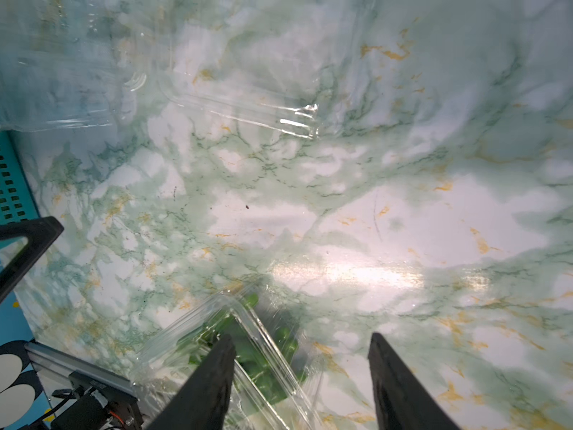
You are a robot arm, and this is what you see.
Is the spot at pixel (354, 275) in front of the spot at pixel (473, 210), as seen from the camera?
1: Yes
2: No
2
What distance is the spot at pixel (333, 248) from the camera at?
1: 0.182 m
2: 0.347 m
1
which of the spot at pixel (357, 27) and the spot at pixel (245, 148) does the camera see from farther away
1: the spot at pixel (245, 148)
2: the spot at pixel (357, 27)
1
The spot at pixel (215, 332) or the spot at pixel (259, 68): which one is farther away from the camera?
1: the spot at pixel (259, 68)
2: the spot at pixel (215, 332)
2
